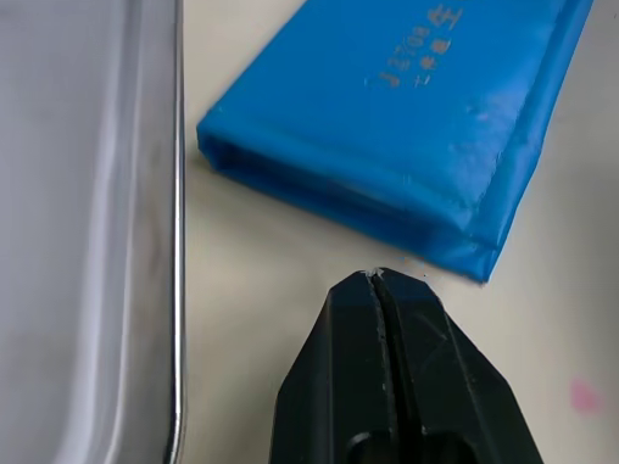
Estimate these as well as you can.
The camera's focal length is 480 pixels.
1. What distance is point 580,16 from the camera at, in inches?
6.1 in
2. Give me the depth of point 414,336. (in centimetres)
6.8 cm
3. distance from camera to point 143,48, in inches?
7.0 in
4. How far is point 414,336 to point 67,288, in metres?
0.107 m
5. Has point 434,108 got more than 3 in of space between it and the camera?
yes
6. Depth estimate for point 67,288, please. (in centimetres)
13.6 cm
